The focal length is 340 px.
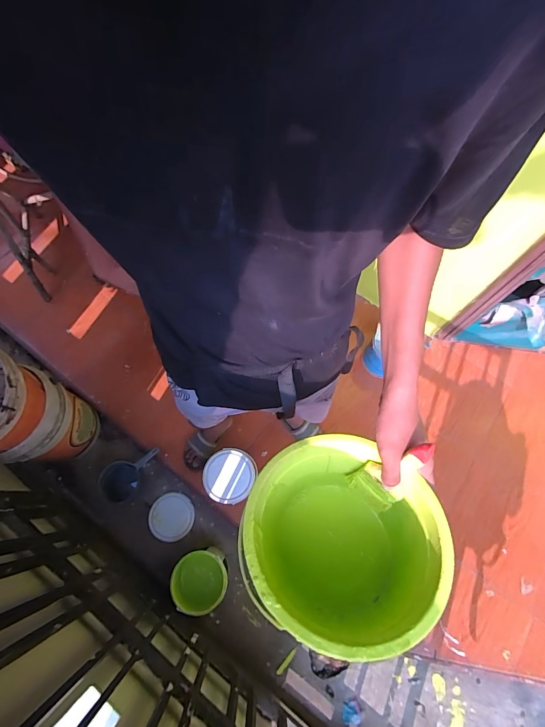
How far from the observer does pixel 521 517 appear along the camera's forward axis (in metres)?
1.385

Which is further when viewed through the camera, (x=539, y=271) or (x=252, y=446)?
(x=252, y=446)

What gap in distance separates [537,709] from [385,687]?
20.96 inches

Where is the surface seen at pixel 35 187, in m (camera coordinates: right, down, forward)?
(-1.252, -0.928, 1.778)

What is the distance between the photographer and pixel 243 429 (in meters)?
1.462

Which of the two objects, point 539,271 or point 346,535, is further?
point 539,271

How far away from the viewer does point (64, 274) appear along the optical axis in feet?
6.226

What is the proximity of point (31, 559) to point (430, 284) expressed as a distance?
1.172 metres

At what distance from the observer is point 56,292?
1.859 m

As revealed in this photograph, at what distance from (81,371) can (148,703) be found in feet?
4.073

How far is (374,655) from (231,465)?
948 millimetres

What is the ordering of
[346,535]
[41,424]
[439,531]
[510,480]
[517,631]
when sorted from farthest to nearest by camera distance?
1. [510,480]
2. [517,631]
3. [41,424]
4. [346,535]
5. [439,531]

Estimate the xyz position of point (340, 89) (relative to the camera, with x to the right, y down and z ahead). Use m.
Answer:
(0.035, -0.141, 0.174)

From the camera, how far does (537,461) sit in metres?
1.497

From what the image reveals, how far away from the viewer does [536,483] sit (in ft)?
4.749

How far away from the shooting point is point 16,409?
34.82 inches

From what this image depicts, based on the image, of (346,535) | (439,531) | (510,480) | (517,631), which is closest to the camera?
(439,531)

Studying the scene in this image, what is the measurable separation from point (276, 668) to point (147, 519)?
28.09 inches

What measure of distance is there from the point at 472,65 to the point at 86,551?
1.512 m

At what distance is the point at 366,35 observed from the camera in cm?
15.8

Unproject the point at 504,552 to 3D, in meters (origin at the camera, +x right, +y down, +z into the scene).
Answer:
(0.917, 0.744, 1.328)

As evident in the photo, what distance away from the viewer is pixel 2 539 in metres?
0.942
